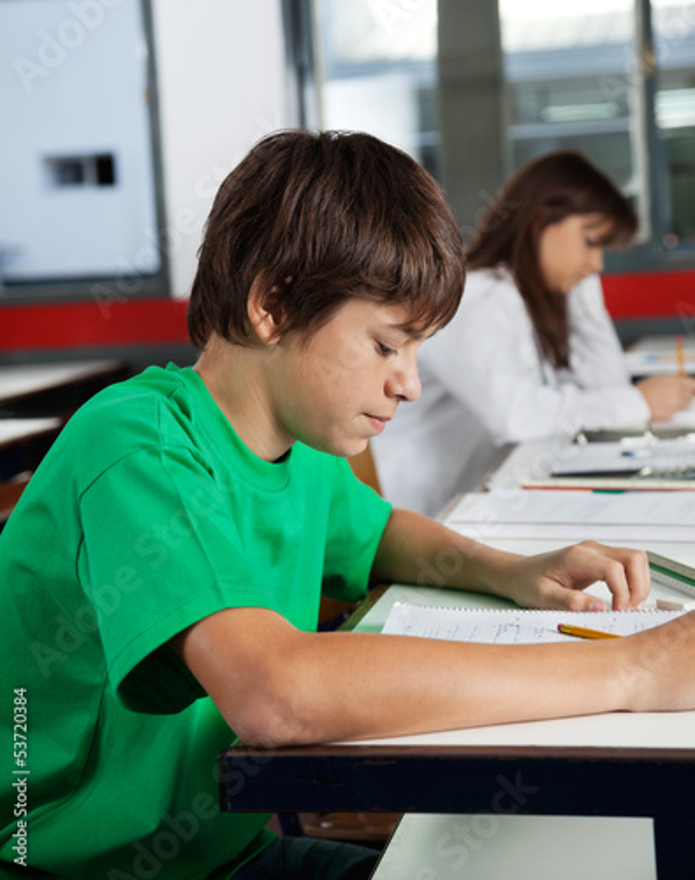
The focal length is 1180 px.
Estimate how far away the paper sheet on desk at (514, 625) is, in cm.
102.9
